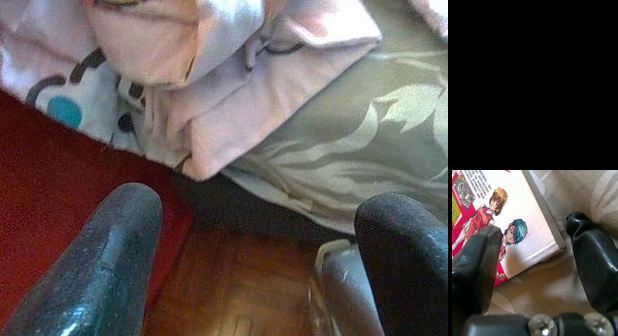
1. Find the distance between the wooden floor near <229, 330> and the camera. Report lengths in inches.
approx. 23.6 inches
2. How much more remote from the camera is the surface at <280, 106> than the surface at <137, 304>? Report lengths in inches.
approx. 8.4 inches
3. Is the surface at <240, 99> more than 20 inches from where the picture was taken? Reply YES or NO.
NO
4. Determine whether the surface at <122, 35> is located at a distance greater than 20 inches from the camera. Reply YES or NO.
NO
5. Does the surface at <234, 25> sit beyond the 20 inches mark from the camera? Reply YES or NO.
NO
